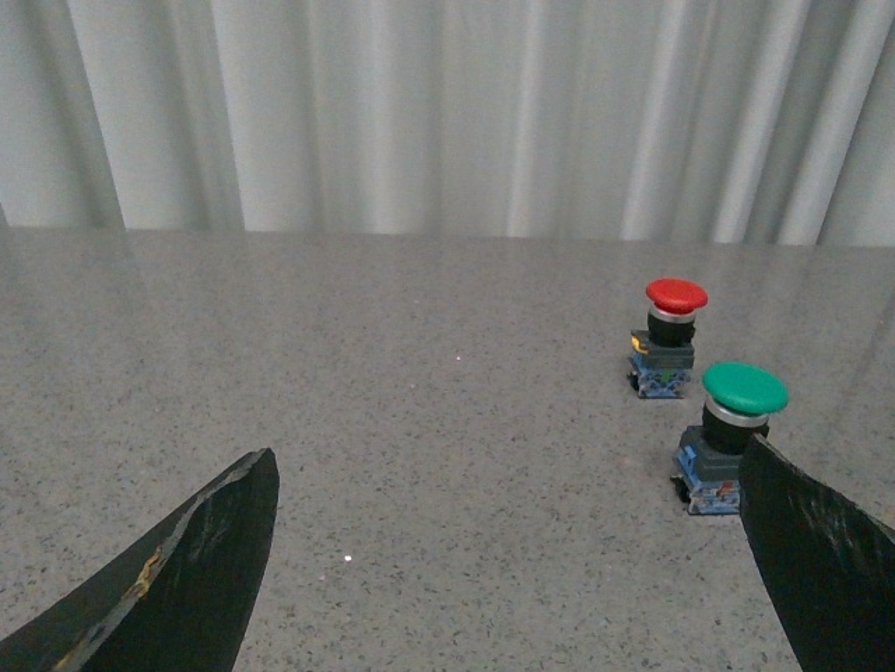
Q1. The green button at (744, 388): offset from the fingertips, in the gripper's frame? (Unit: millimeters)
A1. 131 mm right, then 79 mm down, then 138 mm forward

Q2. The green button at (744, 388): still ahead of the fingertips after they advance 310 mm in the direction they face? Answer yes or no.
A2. no

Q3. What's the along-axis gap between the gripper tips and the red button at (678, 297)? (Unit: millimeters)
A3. 242 mm

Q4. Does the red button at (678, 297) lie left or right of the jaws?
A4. right

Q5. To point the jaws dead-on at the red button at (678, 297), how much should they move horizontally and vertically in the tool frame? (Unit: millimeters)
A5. 138 mm right, then 81 mm down

